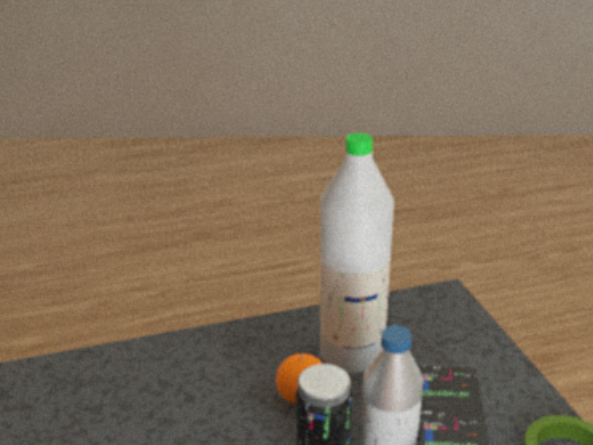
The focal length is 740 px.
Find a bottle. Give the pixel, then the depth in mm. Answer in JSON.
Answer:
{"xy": [354, 259], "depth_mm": 883}

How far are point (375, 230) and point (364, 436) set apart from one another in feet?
0.782

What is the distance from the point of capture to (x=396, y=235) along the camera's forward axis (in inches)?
115.82

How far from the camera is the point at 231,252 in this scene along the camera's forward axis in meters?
2.838

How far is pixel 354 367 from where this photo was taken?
96.2 centimetres

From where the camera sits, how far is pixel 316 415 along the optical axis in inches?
29.49

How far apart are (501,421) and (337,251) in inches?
11.43

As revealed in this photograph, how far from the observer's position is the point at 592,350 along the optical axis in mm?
2282

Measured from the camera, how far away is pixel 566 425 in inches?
33.21

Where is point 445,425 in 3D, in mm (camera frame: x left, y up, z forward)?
(-162, -220, 784)

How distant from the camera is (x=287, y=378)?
88.5 cm

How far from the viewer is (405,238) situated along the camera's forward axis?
9.576 ft

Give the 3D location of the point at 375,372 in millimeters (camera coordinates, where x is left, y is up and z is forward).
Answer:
(-81, -153, 739)
